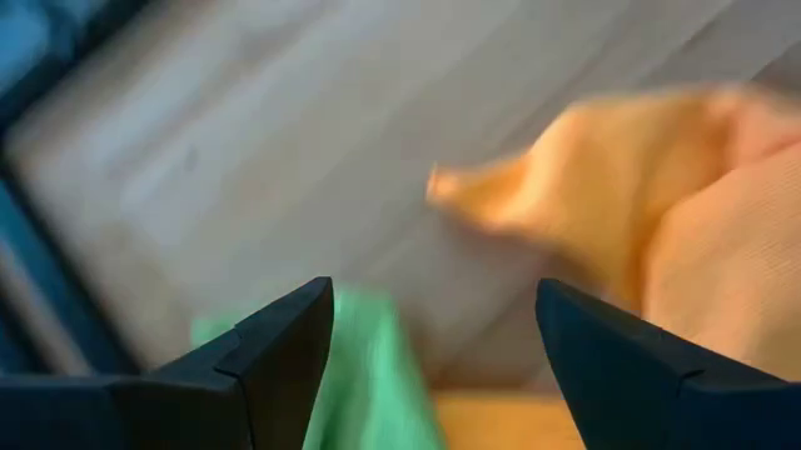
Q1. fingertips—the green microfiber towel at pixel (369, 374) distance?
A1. 4.7 in.

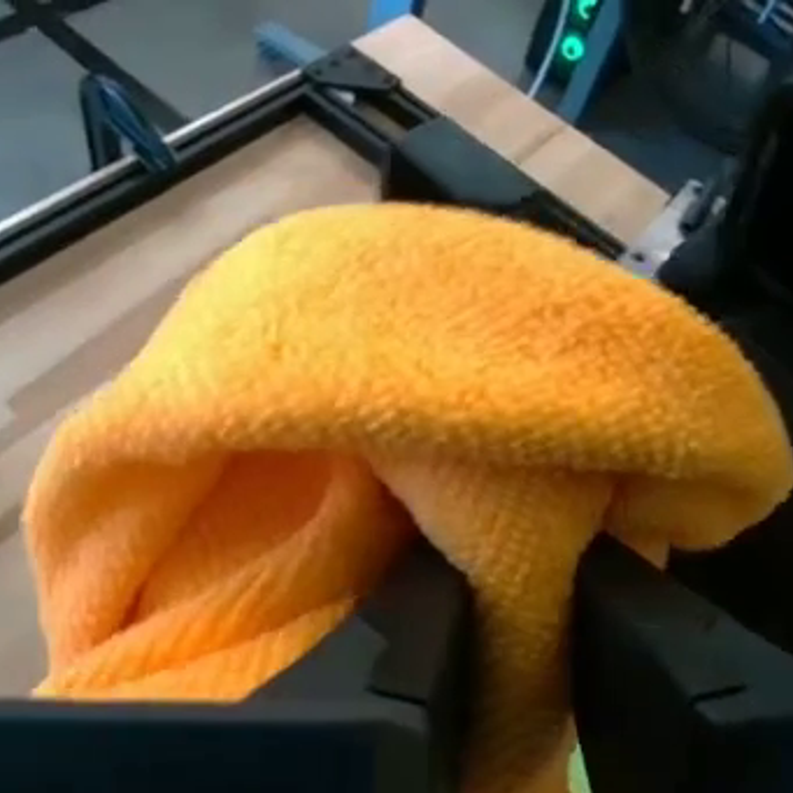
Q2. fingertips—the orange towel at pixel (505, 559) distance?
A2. 1.0 in.

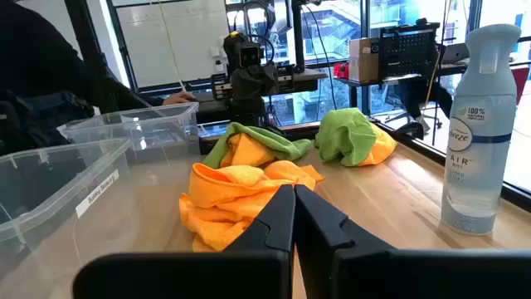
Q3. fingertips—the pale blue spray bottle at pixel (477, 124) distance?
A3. 11.3 in.

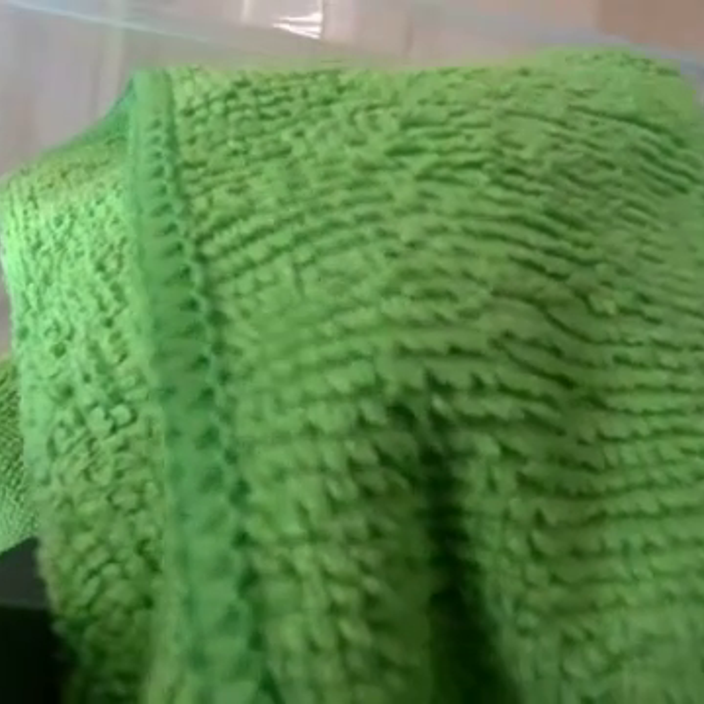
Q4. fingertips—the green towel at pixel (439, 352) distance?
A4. 2.2 in.

